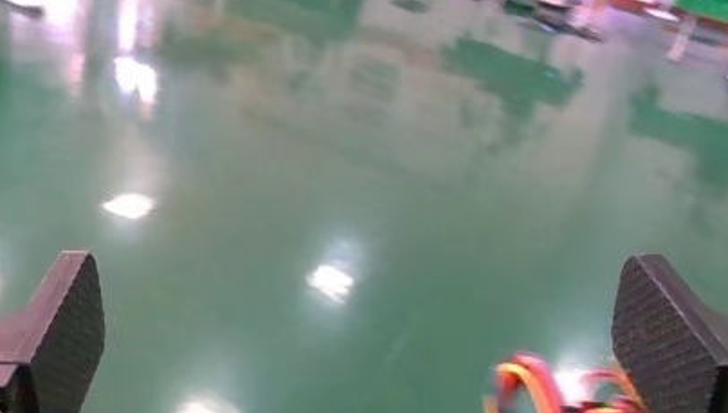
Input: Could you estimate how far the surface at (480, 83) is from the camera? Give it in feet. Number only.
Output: 13.3
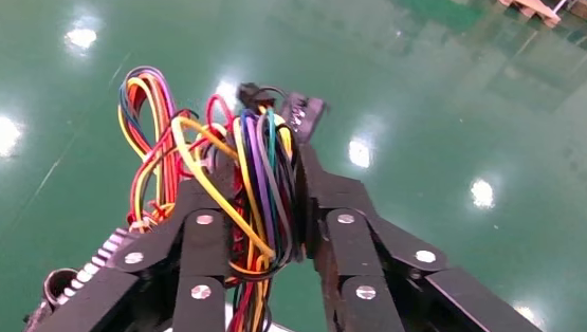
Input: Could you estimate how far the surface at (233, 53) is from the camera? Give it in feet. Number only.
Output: 7.7
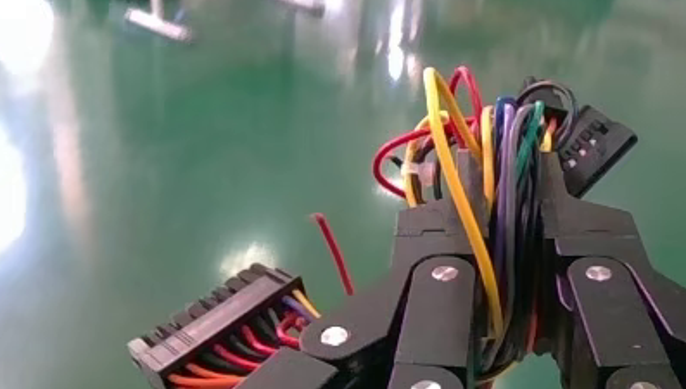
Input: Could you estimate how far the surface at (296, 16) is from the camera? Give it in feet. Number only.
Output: 13.2
